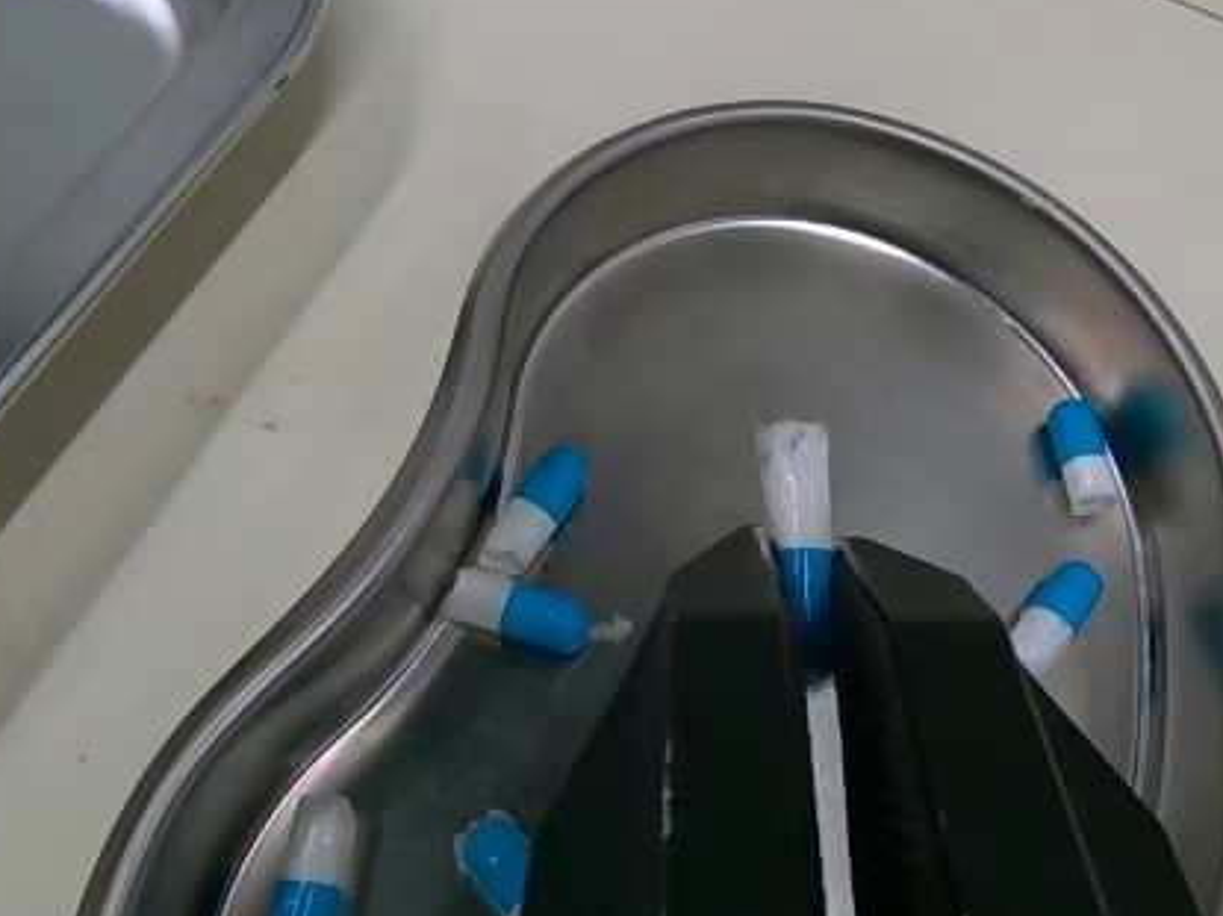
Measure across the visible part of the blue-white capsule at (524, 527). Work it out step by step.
Actual size ≈ 2.0 cm
Edge pixels: (493, 570), (580, 451)
Apparent size = √((580 - 493)² + (570 - 451)²) = 147 px
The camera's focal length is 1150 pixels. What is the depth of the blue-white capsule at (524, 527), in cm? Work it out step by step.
Distance from the camera = focal length × actual size / apparent size = 1150 × 2.0 / 147 = 15.6 cm
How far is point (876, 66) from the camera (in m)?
0.221
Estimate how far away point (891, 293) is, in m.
0.186
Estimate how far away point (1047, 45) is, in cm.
23.2
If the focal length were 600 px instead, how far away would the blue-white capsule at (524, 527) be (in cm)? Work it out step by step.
Distance from the camera = focal length × actual size / apparent size = 600 × 2.0 / 147 = 8.2 cm
